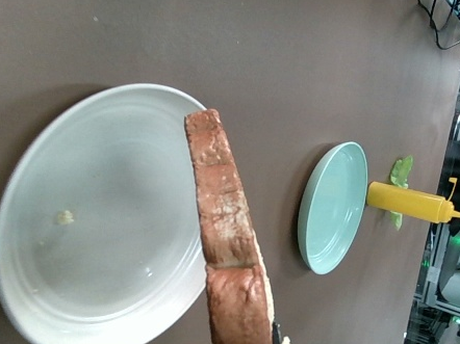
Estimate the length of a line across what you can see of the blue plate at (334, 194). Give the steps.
Actual size ≈ 19.1 cm
Opposite edges: (311, 269), (353, 143)
Size in the image = √((353 - 311)² + (269 - 143)²) = 133 px
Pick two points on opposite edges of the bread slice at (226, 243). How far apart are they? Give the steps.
Actual size ≈ 1.7 cm
Opposite edges: (203, 247), (256, 240)
Size in the image = √((256 - 203)² + (247 - 240)²) = 53 px
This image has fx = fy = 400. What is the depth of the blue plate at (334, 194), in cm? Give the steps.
Distance = focal length · actual size / size in the image = 400 · 19.1 / 133 = 57.4 cm
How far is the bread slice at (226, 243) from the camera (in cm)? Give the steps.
Distance = focal length · actual size / size in the image = 400 · 1.7 / 53 = 12.8 cm
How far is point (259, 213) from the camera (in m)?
0.460
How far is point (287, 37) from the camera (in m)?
0.428
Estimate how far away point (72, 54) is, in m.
0.243
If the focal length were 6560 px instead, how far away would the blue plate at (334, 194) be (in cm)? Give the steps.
Distance = focal length · actual size / size in the image = 6560 · 19.1 / 133 = 942.1 cm
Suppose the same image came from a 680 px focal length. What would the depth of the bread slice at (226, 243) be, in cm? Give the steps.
Distance = focal length · actual size / size in the image = 680 · 1.7 / 53 = 21.8 cm
